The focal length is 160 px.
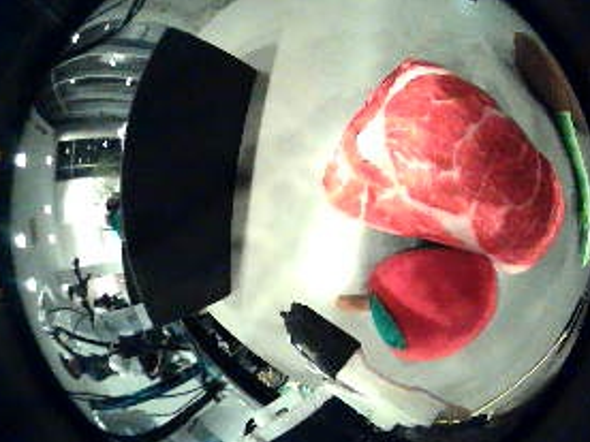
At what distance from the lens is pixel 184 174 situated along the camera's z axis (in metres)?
0.148

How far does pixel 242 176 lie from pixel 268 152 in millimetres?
51

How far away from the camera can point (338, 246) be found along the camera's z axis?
5.60 inches

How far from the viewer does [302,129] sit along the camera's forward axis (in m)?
0.147

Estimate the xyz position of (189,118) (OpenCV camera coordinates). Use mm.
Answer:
(-111, -104, 129)

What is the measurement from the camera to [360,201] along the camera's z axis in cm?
7.7

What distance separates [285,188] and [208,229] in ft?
0.375

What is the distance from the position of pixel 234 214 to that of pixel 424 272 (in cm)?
22.1

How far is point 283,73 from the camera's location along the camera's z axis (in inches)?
5.90

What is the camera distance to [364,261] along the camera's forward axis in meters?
0.131

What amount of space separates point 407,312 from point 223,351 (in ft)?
1.514

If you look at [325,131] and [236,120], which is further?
[236,120]

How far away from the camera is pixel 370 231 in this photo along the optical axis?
0.124 meters

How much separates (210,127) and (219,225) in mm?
124

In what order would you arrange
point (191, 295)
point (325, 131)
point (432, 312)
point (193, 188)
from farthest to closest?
point (191, 295) > point (193, 188) > point (325, 131) > point (432, 312)

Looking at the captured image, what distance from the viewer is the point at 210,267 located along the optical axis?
21.1 centimetres

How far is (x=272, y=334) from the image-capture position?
0.705 feet

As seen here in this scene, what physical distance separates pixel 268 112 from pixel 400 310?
22.2cm

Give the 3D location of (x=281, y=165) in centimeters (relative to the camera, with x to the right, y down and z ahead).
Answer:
(-1.5, -6.0, 16.7)

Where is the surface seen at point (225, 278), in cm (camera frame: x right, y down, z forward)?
(-11.2, 9.3, 24.1)

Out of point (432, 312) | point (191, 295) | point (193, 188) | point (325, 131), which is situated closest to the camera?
point (432, 312)

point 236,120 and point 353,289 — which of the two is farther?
point 236,120

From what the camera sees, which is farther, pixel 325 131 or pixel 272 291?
pixel 272 291
